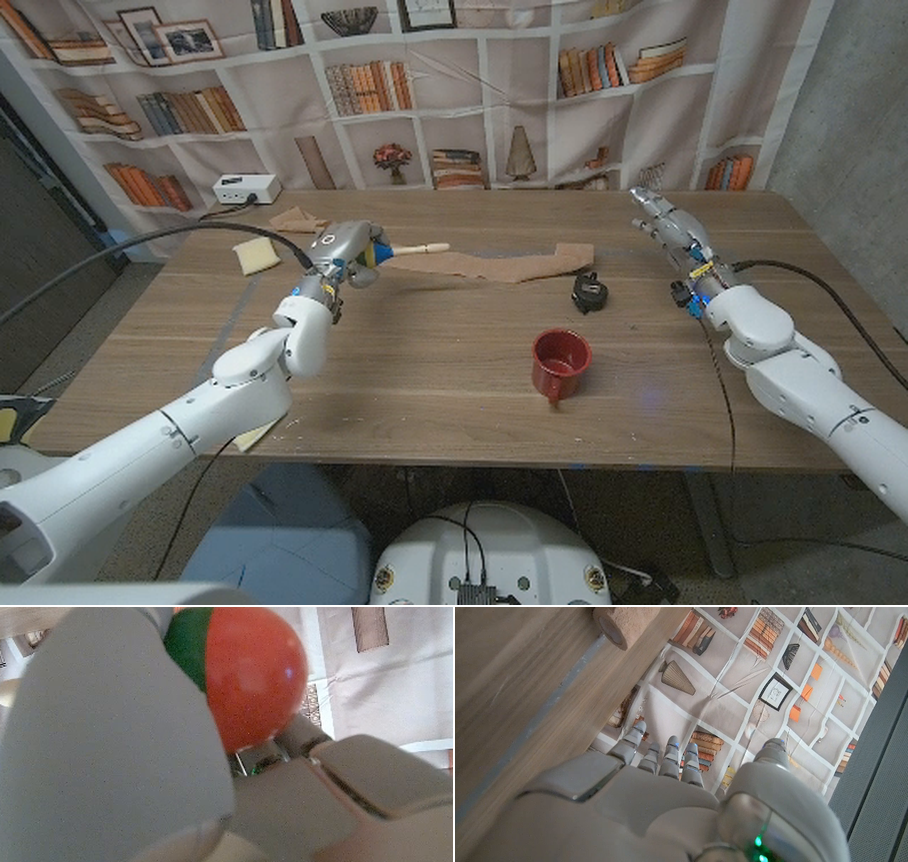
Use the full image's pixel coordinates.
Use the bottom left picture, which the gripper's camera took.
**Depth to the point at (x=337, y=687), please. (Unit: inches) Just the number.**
19.9

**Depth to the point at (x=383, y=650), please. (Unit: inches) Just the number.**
18.9

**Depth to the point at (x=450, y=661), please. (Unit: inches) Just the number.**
18.6

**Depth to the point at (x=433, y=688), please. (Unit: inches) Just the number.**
19.1

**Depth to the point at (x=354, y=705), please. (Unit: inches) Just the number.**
20.0

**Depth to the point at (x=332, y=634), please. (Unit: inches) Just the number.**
19.0

